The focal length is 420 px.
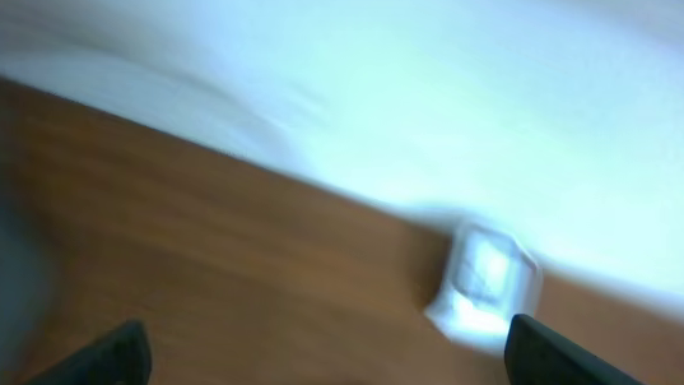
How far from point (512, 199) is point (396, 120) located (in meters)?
0.208

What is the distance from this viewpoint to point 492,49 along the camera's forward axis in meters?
0.361

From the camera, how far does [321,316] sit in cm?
48.3

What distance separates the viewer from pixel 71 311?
41.9 cm

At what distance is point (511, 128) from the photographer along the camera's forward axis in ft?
1.481

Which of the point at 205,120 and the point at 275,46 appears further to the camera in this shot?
the point at 205,120

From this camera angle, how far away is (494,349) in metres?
0.522

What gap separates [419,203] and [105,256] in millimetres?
391

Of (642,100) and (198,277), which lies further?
(198,277)

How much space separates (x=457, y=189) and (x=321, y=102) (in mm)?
220

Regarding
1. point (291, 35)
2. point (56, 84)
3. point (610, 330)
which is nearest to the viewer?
point (291, 35)

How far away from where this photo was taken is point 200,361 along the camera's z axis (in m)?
0.432

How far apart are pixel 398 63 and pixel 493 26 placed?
0.091m

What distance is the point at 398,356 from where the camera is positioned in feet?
1.601

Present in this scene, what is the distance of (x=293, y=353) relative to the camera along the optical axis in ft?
1.507

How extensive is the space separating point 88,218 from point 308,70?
29.8cm

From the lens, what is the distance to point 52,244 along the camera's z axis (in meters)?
0.438

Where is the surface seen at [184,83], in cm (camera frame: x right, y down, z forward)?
(-18.3, -12.6, 47.2)

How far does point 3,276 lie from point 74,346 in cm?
10.6

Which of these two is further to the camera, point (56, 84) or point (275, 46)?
point (56, 84)

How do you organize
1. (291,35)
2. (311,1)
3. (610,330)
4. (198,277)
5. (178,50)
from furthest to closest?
(610,330) > (198,277) > (178,50) > (291,35) > (311,1)

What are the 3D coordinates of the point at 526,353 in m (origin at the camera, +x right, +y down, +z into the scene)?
(0.039, 0.034, 0.087)

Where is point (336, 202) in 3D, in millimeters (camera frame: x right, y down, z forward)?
(-7, 13, 546)
